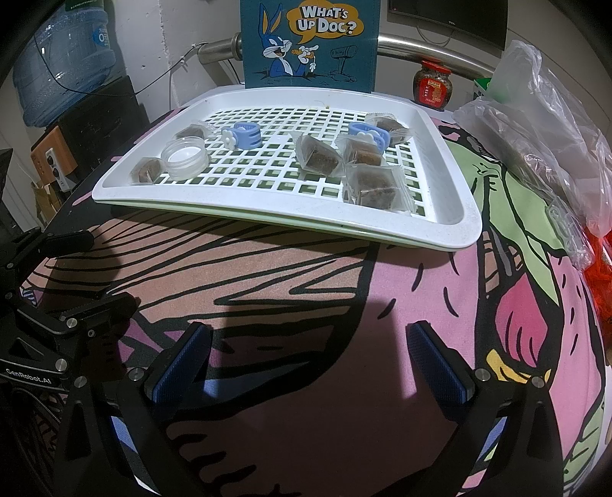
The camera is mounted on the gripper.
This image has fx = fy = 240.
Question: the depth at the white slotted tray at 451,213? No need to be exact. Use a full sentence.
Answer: Seen from the camera, the white slotted tray at 451,213 lies at a depth of 13 centimeters.

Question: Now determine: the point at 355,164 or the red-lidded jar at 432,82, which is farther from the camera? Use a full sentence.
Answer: In this photo, of the point at 355,164 and the red-lidded jar at 432,82, the more distant one is the red-lidded jar at 432,82.

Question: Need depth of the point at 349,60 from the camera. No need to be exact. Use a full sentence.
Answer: Judging by eye, the point at 349,60 is 31 centimeters from the camera.

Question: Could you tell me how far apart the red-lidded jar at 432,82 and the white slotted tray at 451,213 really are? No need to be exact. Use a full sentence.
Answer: Taking depth into account, the red-lidded jar at 432,82 and the white slotted tray at 451,213 are 39 centimeters apart.

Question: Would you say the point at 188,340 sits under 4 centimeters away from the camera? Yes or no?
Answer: No

